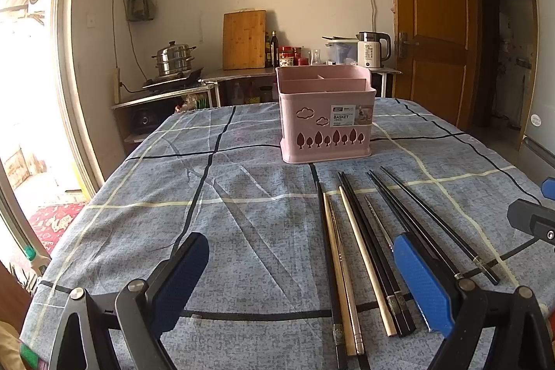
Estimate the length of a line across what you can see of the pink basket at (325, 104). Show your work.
Real size ≈ 14.3 cm
Opposite edges: (280, 115), (373, 110)
Apparent size = √((373 - 280)² + (115 - 110)²) = 93 px
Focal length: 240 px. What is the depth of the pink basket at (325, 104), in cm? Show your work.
Distance = focal length · real size / apparent size = 240 · 14.3 / 93 = 36.9 cm
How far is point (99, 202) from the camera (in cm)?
27.7
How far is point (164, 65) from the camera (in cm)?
124.3
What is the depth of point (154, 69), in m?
1.501
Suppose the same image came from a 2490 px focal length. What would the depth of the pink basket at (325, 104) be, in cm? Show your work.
Distance = focal length · real size / apparent size = 2490 · 14.3 / 93 = 382.9 cm
